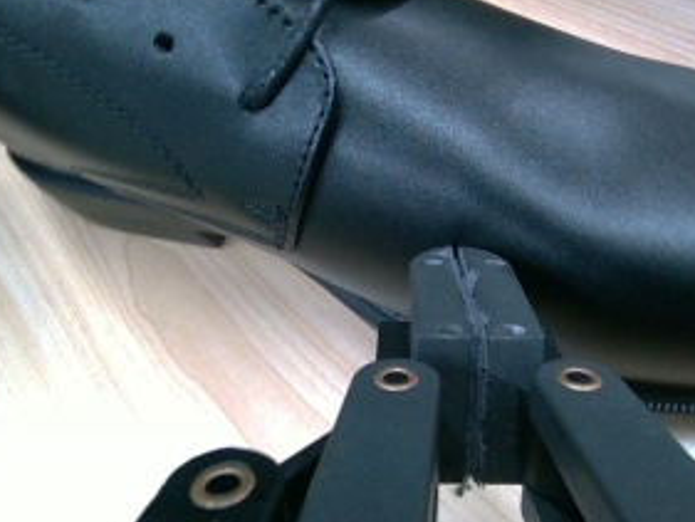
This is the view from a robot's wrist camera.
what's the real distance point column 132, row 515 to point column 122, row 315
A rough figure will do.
7 cm.
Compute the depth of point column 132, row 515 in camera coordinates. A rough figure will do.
17 cm.
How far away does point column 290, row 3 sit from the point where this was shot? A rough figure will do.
11 cm.
